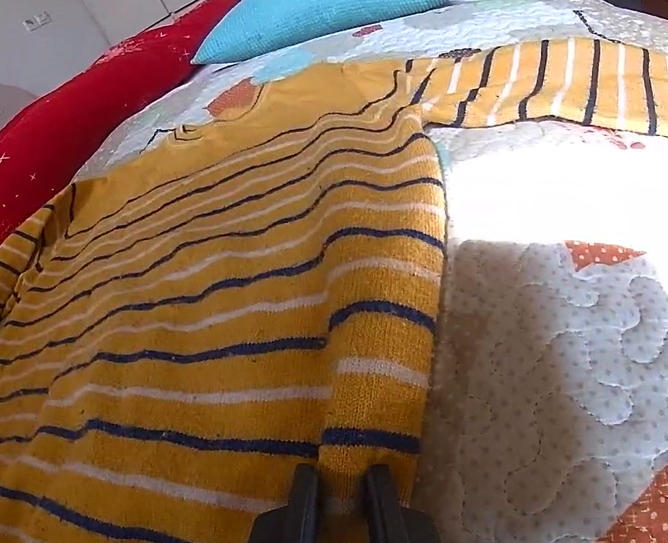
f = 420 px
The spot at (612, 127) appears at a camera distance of 208 mm.
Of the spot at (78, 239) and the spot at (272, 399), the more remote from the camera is the spot at (78, 239).
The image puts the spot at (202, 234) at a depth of 255 mm.
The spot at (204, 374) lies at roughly 165 mm from the camera.
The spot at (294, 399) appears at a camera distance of 142 mm.
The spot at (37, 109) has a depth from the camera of 632 mm.
